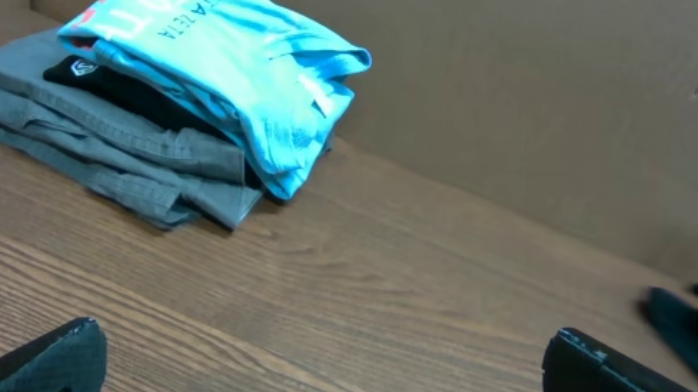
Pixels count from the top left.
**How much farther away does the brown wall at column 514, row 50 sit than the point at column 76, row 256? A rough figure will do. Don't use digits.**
twenty-three centimetres

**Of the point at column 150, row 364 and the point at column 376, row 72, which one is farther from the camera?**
the point at column 376, row 72

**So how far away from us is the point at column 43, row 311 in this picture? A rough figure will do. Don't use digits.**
twenty-six centimetres

